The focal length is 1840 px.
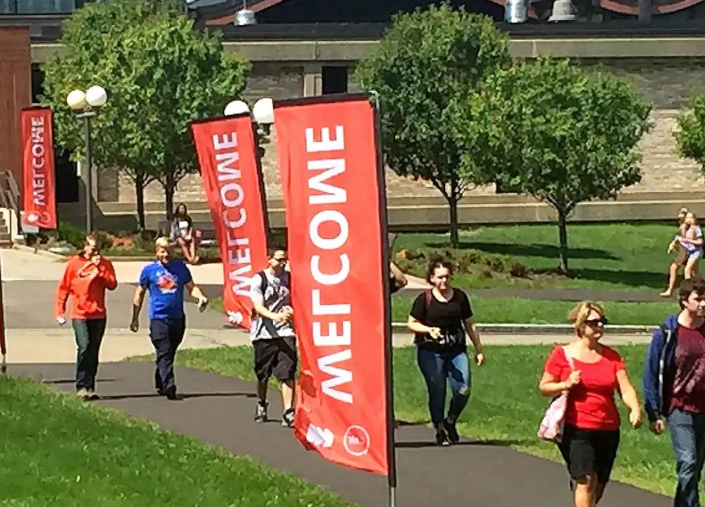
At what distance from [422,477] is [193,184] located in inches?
1456

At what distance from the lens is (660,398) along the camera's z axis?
11485 millimetres

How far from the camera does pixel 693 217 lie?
32.6 metres

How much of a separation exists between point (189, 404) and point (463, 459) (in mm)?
4001

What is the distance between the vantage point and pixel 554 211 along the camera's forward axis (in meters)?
53.3

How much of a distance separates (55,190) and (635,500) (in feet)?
109

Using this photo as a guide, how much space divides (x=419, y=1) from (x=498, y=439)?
4800 centimetres

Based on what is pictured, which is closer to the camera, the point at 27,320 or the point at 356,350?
the point at 356,350

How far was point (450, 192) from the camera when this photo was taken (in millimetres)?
46120

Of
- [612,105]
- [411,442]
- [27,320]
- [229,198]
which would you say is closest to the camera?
[411,442]

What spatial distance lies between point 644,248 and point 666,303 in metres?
14.2

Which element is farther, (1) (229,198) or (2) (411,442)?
(1) (229,198)

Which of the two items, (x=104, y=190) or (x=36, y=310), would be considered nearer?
(x=36, y=310)

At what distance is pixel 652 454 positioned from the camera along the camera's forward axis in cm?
1646

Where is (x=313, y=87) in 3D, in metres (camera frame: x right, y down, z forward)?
(-1.10, -4.65, 51.20)

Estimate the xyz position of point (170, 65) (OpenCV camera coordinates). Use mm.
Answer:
(-4170, -4321, 41935)

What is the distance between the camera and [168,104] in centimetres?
4189

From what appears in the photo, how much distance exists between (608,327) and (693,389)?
16442mm

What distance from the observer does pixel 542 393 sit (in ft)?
36.1

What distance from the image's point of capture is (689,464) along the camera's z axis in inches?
453

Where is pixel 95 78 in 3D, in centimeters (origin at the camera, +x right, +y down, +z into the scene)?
(-587, -400, 4171)

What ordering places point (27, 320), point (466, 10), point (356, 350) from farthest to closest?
point (466, 10)
point (27, 320)
point (356, 350)

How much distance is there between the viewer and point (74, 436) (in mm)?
15069
